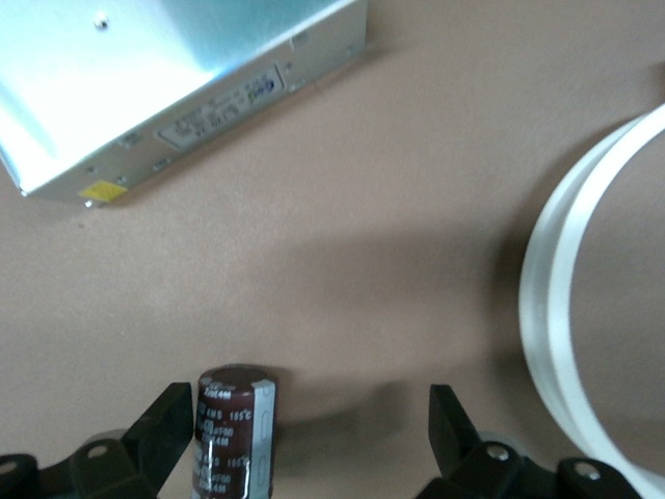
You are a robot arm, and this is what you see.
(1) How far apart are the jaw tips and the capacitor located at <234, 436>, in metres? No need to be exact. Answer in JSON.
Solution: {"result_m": 0.04}
